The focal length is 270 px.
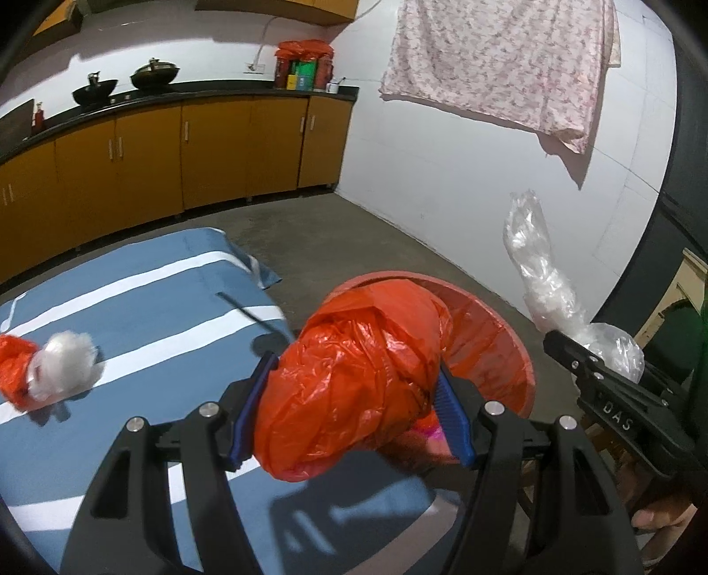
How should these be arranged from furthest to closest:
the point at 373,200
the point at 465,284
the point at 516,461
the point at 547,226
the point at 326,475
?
the point at 373,200, the point at 465,284, the point at 547,226, the point at 326,475, the point at 516,461

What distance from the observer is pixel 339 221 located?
1675mm

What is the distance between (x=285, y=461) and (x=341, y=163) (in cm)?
209.2

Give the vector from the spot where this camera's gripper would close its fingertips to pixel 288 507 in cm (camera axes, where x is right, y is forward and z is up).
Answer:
(-4.4, 0.8, -11.5)

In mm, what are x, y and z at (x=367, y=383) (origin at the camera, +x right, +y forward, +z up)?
(5, 85, -30)

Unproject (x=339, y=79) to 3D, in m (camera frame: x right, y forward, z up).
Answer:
(-0.105, 1.605, 1.592)

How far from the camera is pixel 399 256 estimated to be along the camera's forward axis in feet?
4.779

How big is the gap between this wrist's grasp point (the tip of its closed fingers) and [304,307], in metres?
0.923

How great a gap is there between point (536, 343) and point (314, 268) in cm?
113.3

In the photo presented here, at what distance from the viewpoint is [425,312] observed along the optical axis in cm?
10.8

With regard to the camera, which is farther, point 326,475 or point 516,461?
point 326,475

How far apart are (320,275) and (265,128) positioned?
0.984m

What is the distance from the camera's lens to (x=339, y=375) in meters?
0.083

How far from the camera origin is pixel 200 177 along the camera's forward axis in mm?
1284

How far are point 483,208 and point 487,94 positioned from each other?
2.010ft

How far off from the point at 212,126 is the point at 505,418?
1635 mm

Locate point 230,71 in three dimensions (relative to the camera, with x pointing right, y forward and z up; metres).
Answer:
(-0.884, 1.330, 1.573)

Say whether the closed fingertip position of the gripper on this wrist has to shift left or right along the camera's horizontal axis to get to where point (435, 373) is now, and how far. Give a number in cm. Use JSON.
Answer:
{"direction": "right", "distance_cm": 3.1}

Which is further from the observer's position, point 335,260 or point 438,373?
point 335,260

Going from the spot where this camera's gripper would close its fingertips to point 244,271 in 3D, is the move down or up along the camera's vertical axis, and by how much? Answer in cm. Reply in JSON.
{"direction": "up", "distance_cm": 5.9}

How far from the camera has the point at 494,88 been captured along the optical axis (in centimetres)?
90.7

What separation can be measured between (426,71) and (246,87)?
1286 mm

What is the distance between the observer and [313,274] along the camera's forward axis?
3.961ft

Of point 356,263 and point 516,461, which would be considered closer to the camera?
point 516,461

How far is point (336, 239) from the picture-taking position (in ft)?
4.895

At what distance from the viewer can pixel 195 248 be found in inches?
13.84

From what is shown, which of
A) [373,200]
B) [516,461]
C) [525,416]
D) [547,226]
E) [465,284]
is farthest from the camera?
[373,200]
